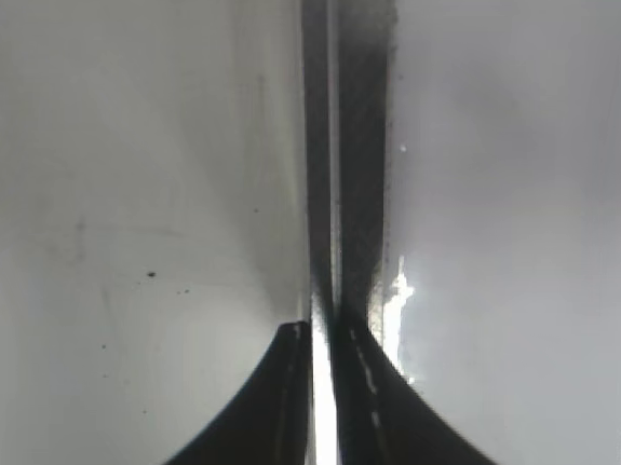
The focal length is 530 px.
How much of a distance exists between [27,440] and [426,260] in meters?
0.113

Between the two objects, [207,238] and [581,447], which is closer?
[207,238]

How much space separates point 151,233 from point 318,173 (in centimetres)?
3.8

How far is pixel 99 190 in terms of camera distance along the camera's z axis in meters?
0.110

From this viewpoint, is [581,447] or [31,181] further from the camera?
[581,447]

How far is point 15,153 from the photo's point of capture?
10.7cm

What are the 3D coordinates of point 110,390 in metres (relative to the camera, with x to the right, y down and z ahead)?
(-0.049, 0.039, 0.132)

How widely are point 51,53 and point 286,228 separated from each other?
0.056 metres

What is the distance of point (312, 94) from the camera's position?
100mm

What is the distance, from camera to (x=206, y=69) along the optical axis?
99 millimetres

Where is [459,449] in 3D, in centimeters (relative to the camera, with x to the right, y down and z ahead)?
(2.0, 2.9, 7.2)

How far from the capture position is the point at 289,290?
118 mm

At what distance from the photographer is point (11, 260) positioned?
0.385ft

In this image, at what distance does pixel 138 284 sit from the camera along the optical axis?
0.119m

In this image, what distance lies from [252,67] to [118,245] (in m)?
0.048

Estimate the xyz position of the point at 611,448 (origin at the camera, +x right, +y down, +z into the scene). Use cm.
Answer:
(7.6, 5.4, 13.6)

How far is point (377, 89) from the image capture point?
9.9cm

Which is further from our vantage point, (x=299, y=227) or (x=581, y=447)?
(x=581, y=447)

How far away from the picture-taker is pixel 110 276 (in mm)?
118

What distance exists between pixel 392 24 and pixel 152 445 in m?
0.116

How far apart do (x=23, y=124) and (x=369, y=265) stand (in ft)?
0.248
